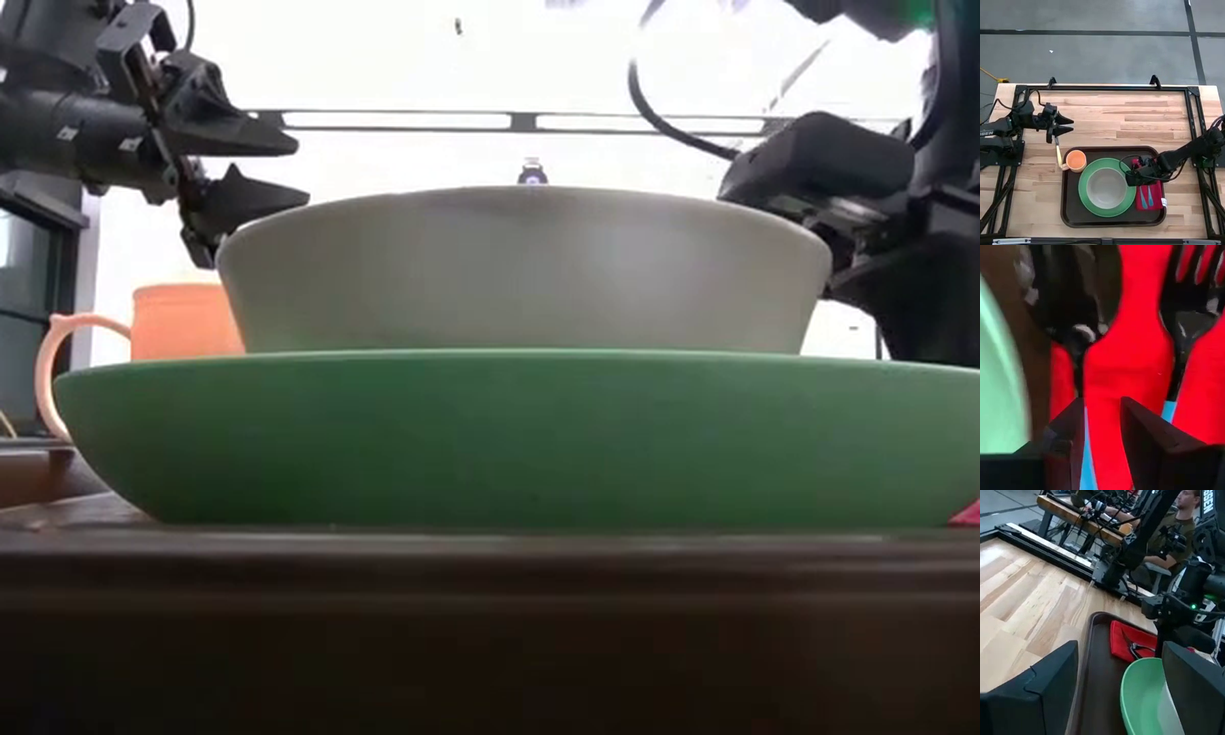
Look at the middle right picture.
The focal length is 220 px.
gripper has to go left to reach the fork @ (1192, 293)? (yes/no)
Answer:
no
